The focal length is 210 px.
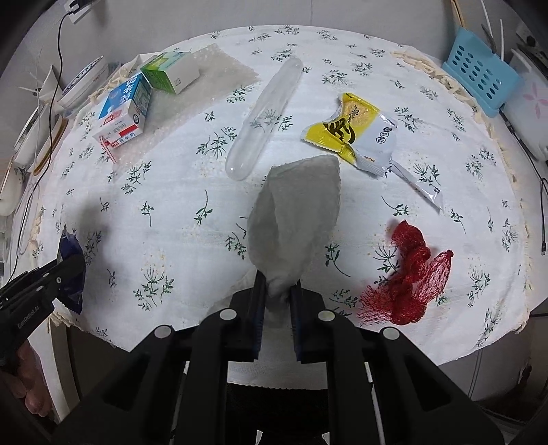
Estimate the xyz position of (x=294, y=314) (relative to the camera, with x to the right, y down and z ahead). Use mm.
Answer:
(6, 37, 80)

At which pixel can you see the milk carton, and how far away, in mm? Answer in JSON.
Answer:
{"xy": [123, 111], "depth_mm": 173}

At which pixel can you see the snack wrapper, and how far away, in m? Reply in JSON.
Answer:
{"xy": [356, 134], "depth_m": 0.189}

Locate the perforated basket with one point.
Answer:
[480,72]

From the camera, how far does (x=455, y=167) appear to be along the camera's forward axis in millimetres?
178

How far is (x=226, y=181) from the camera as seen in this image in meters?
0.183

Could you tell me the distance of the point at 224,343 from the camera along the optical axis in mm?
62

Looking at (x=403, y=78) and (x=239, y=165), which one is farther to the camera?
(x=403, y=78)

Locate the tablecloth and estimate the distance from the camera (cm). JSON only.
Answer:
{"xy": [171, 219], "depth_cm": 17.6}

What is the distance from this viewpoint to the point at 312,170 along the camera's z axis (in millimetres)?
99

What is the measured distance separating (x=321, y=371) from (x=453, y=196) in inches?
8.35

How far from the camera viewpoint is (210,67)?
9.85 inches

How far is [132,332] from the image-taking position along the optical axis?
0.144 metres

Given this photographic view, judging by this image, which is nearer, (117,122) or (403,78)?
(117,122)

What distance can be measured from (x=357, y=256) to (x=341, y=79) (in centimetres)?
22.9

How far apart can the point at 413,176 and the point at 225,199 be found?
0.172 m

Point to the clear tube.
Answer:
(264,116)

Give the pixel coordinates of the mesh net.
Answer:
[408,281]

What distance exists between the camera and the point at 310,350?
0.201 feet

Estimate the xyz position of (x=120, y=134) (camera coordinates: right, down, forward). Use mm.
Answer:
(-199, -112, 191)

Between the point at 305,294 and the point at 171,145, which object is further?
the point at 171,145

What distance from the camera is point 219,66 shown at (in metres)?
0.249

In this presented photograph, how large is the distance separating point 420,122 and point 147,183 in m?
0.328
